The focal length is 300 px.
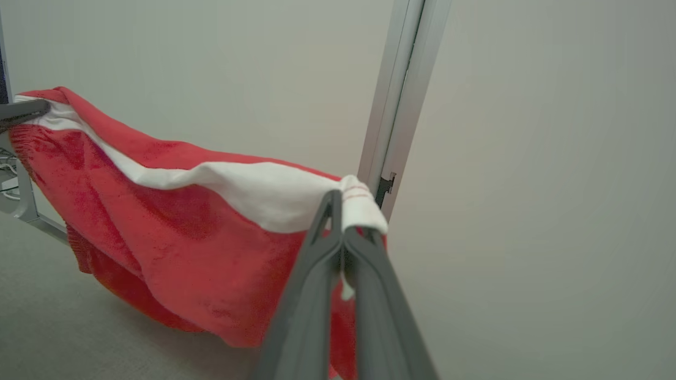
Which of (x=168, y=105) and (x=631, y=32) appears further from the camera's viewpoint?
(x=168, y=105)

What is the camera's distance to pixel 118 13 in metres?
0.58

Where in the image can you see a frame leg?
(27, 200)

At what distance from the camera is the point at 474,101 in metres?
0.39

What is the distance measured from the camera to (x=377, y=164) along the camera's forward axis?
1.592ft

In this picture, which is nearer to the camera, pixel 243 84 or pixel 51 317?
pixel 51 317

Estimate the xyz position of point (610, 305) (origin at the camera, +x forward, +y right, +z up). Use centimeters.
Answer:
(40.7, 39.3, -16.7)

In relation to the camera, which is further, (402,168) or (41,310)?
(402,168)

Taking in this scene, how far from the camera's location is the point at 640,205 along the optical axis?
35.5cm

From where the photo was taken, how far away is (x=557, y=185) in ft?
1.27

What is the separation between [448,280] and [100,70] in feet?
2.74

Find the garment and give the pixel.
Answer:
(189,236)

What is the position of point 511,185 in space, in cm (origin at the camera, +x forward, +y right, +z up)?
(41.0, 24.4, 0.7)

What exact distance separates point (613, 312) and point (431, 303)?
0.26 m

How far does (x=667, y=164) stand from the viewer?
0.33 m

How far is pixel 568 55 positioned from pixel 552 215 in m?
0.21

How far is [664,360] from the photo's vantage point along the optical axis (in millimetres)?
400

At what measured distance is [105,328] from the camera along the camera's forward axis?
258 millimetres

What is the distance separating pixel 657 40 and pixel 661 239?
24.6cm
